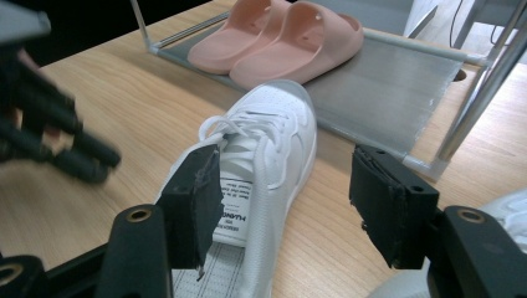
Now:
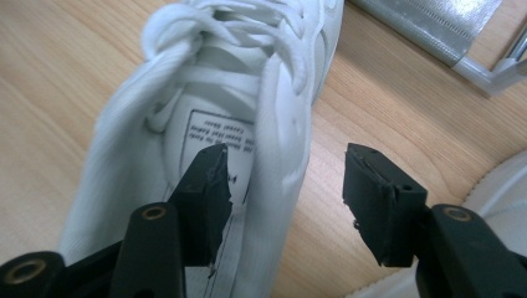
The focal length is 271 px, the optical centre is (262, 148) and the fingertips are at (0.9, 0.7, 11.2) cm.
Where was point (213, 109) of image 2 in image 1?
[232, 177]
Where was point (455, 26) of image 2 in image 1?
[397, 139]
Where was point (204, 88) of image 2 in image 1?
[228, 165]
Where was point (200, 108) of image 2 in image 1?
[225, 176]
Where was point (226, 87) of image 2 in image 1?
[240, 161]
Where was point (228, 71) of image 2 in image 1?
[241, 153]
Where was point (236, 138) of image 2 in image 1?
[246, 192]
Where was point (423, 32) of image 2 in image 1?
[375, 143]
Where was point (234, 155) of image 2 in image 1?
[244, 202]
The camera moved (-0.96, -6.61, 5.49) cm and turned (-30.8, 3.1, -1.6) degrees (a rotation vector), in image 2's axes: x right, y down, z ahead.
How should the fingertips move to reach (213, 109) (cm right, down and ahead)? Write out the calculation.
Match in image 1: (232, 177)
Lens distortion: small
Corrected for the turn = (232, 177) rotated by (30.8, -3.1, 1.6) degrees = (214, 22)
Parallax in y = 22 - 109 = -87 px
Pixels from centre = 22 - 148 = -126 px
Depth = (focal length · move down - pixels from centre · move ahead) / parallax = (271 · (-6.61) - (-126) · 5.49) / (-87) = (-1791.31 - (-691.74)) / (-87) = -1099.57 / (-87) = 12.6 cm
Right of the camera = (x - centre x) · depth / focal length = (213 - 262) · 12.6 / 271 = -2.3 cm
Down from the camera = (y - centre y) · depth / focal length = (109 - 148) · 12.6 / 271 = -1.8 cm
Offset = (right, down, depth) - fingertips = (-2.3, -1.8, 12.6) - (0.9, 0.7, 11.2) = (-3.2, -2.5, 1.4) cm
If I closed now, would that point be between the fingertips? no
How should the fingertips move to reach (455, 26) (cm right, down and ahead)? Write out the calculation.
Match in image 1: (397, 139)
Lens distortion: small
Corrected for the turn = (397, 139) rotated by (30.8, -3.1, 1.6) degrees = (404, -19)
Parallax in x = 404 - 455 = -51 px
Pixels from centre = 404 - 262 = 142 px
Depth = (focal length · move right - pixels from centre · move ahead) / parallax = (271 · (-0.96) - 142 · 5.49) / (-51) = (-260.16 - 779.58) / (-51) = -1039.74 / (-51) = 20.4 cm
Right of the camera ≈ 14.7 cm
Down from the camera ≈ -9.3 cm
Offset = (right, down, depth) - fingertips = (14.7, -9.3, 20.4) - (0.9, 0.7, 11.2) = (13.8, -10.0, 9.2) cm
If I closed now, would that point be between the fingertips? no
